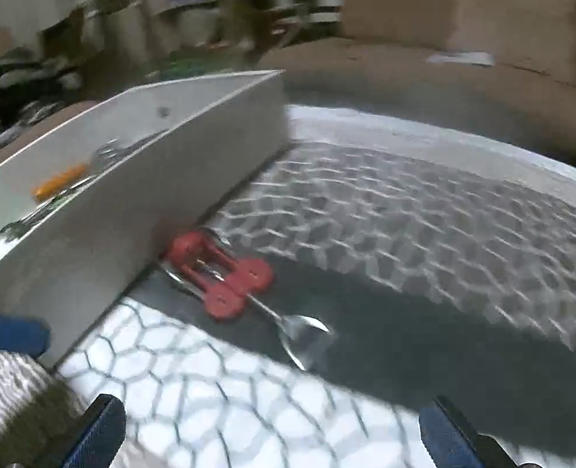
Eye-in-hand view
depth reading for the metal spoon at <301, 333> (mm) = 242
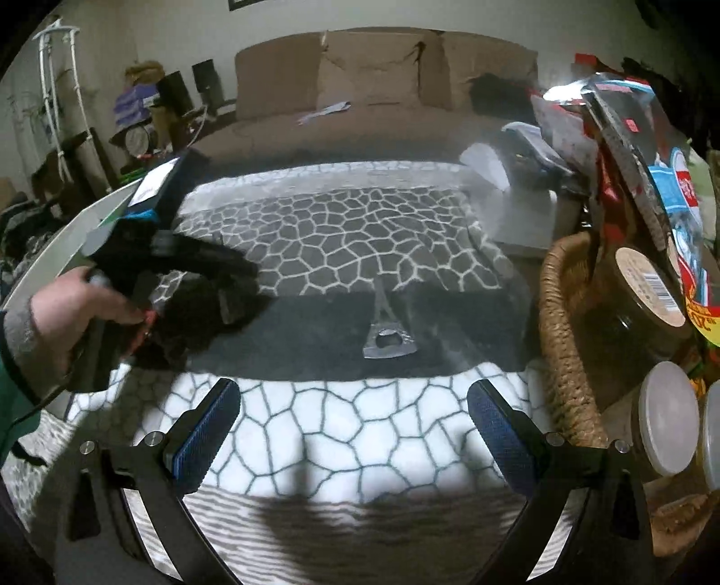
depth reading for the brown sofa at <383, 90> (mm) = 1073
